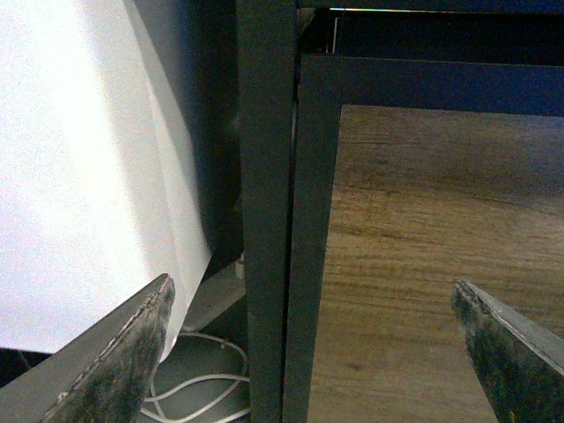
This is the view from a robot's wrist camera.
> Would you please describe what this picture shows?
Two dark, textured gripper fingers reach in from the lower corners towards a dark upright post, with a brown wood-grain panel to its right and a large white surface and some pale cable to its left.
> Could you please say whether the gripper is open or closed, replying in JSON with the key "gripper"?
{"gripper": "open"}
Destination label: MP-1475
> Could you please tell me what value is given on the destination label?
The destination label is MP-1475.
> Ranking pixel (66, 84) and pixel (549, 248) by distance from the camera, which comes out farther?
pixel (549, 248)
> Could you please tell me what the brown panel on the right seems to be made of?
Wood or wood-effect board
